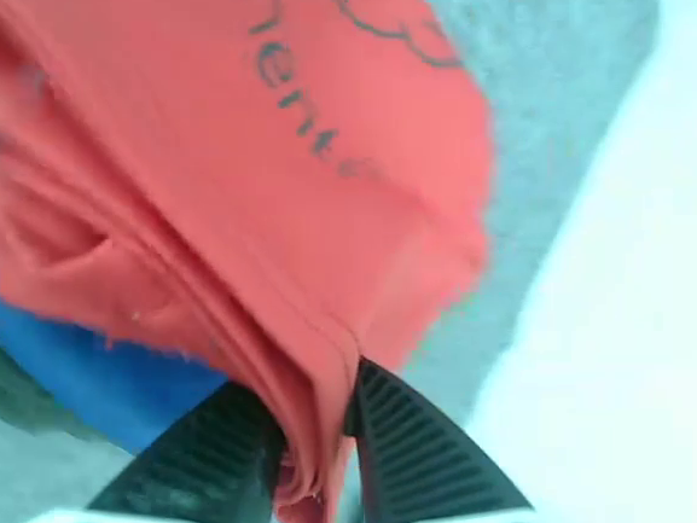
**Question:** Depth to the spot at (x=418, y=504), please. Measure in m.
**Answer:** 0.083 meters.

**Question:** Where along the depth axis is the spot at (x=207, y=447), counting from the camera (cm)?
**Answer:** 9.3 centimeters.

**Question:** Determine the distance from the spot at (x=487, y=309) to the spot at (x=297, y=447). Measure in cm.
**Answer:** 32.7 centimeters.

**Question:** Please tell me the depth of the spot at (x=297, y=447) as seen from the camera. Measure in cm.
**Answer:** 11.1 centimeters.

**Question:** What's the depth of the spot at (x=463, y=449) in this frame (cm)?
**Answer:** 9.4 centimeters.

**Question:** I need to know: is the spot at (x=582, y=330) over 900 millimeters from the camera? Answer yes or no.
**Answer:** No.

